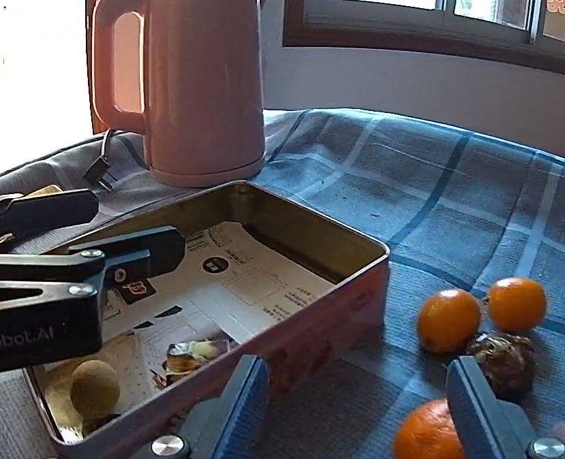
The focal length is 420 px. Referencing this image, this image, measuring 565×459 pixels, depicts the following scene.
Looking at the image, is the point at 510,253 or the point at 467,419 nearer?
the point at 467,419

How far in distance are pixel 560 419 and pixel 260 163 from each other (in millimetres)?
390

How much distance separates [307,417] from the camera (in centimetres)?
18.7

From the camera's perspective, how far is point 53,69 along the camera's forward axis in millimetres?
970

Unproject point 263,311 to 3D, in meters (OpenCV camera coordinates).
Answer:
(-0.012, 0.051, 0.257)

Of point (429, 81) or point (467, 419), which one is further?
point (429, 81)

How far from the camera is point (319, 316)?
0.197m

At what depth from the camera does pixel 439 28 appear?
1.303 m

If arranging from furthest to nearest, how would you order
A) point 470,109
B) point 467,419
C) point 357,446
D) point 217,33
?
point 470,109, point 217,33, point 357,446, point 467,419

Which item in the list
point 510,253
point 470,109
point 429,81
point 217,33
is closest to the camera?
point 510,253

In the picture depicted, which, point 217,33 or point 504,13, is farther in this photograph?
point 504,13

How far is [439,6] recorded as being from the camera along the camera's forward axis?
127.6 centimetres

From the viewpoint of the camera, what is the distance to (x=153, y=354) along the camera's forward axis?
224mm

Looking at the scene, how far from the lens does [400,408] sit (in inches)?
7.38

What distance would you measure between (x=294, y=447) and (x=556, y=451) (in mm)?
132

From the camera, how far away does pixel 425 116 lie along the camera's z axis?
54.30 inches

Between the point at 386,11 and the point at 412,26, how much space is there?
116 mm

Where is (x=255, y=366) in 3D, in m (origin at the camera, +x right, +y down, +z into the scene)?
(-0.008, 0.038, 0.112)

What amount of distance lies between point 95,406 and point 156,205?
23.2cm

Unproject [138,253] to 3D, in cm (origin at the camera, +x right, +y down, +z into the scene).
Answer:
(-5.4, 0.8, 14.9)

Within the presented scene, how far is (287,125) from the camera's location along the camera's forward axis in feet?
1.737

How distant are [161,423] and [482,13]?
5.761ft

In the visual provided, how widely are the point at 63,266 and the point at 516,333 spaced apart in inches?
9.74
